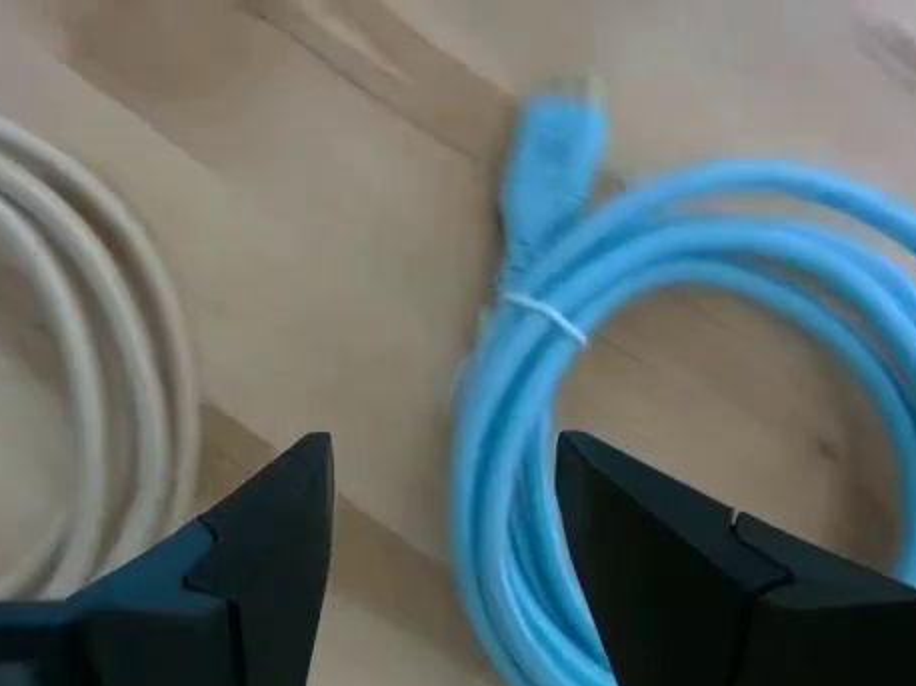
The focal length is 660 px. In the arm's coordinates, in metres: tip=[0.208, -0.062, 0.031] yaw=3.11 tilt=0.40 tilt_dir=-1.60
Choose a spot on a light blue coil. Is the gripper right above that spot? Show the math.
Light blue coil: at (723, 401)
Spot straight below the gripper: (446, 447)
Error right in the image ≈ 0.066 m
Error up in the image ≈ 0.010 m
Image right, in the arm's axes = (cos(yaw), sin(yaw)) = (cos(3.11), sin(3.11)) = (-1.000, 0.032)
Image up, in the arm's axes = (-sin(yaw), cos(yaw)) = (-0.032, -1.000)
Move = error right × image right + error up × image up = 0.066 × (-1.000, 0.032) + 0.010 × (-0.032, -1.000) = (-0.066, -0.008) m
Goal = tip + move = (0.208, -0.062) + (-0.066, -0.008) = (0.142, -0.070) m
Distance to move = √((-0.066)² + (-0.008)²) = 0.066 m
Lined up (within 0.02 m)? 0.066 ≥ 0.02, so no
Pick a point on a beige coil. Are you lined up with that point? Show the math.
Beige coil: at (1, 301)
Spot straight below the gripper: (446, 447)
Error right in the image ≈ -0.102 m
Error up in the image ≈ 0.032 m
Image right, in the arm's axes = (cos(yaw), sin(yaw)) = (cos(3.11), sin(3.11)) = (-1.000, 0.032)
Image up, in the arm's axes = (-sin(yaw), cos(yaw)) = (-0.032, -1.000)
Move = error right × image right + error up × image up = -0.102 × (-1.000, 0.032) + 0.032 × (-0.032, -1.000) = (0.101, -0.035) m
Goal = tip + move = (0.208, -0.062) + (0.101, -0.035) = (0.309, -0.097) m
Distance to move = √(0.101² + (-0.035)²) = 0.107 m
Lined up (within 0.02 m)? 0.107 ≥ 0.02, so no
